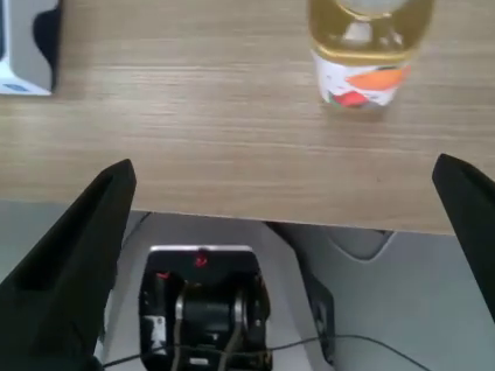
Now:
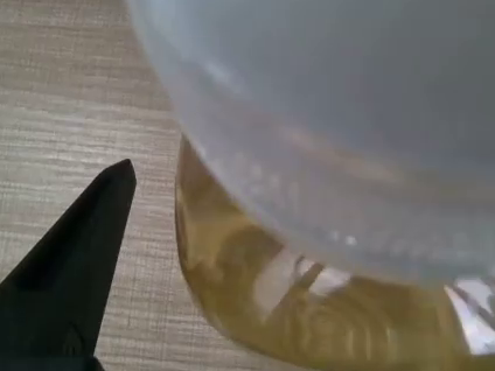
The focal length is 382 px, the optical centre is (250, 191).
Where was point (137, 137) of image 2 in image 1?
[219, 10]
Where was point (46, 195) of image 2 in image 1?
[171, 52]
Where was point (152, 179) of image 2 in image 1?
[231, 35]
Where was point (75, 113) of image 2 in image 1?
[181, 1]
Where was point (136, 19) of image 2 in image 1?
out of view
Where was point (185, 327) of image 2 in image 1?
[256, 117]
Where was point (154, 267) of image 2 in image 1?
[237, 86]
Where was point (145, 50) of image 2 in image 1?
out of view
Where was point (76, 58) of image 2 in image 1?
out of view
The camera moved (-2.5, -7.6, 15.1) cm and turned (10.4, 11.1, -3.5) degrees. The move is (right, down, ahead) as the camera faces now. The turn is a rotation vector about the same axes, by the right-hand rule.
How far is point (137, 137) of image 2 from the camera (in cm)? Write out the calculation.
Match in image 1: (219, 10)
Lens distortion: small
Corrected for the turn = (219, 10) rotated by (-10.4, -11.1, 3.5) degrees = (156, 81)
Parallax in y = 81 - 137 = -56 px
Pixels from centre = 81 - 191 = -110 px
Depth = (focal length × move down - pixels from centre × move ahead) / parallax = (382 × (-7.6) - (-110) × 15.1) / (-56) = (-2903.2 - (-1661)) / (-56) = -1242.2 / (-56) = 22.2 cm
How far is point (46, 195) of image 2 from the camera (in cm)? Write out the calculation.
Match in image 1: (171, 52)
Lens distortion: small
Corrected for the turn = (171, 52) rotated by (-10.4, -11.1, 3.5) degrees = (102, 114)
Parallax in y = 114 - 195 = -81 px
Pixels from centre = 114 - 191 = -77 px
Depth = (focal length × move down - pixels from centre × move ahead) / parallax = (382 × (-7.6) - (-77) × 15.1) / (-81) = (-2903.2 - (-1162.7)) / (-81) = -1740.5 / (-81) = 21.5 cm
